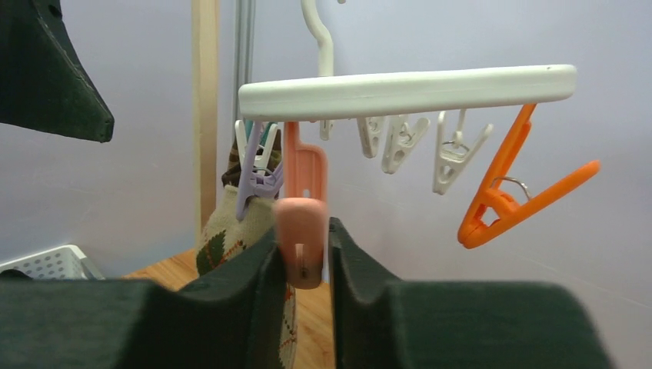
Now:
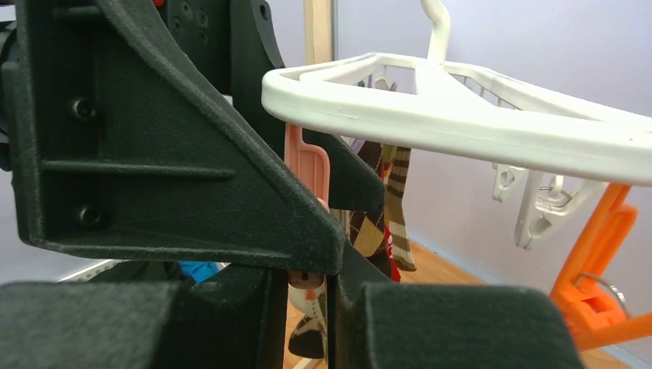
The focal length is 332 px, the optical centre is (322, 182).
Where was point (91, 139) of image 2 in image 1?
out of view
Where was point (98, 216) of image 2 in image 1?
out of view
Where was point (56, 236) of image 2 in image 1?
moved
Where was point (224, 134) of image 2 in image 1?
moved
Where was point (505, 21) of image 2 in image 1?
[392, 71]
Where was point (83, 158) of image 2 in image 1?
out of view
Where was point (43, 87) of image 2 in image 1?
moved
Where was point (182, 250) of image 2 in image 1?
moved
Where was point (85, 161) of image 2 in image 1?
out of view
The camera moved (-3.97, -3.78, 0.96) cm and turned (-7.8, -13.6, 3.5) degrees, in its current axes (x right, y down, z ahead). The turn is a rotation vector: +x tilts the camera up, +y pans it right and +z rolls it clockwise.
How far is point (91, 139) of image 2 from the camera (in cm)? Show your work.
Match in image 1: out of view, so can't triangulate
Depth by eye ≈ 9.1 cm
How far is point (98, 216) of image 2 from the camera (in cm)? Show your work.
Match in image 1: out of view, so can't triangulate
Depth by eye ≈ 9.4 cm
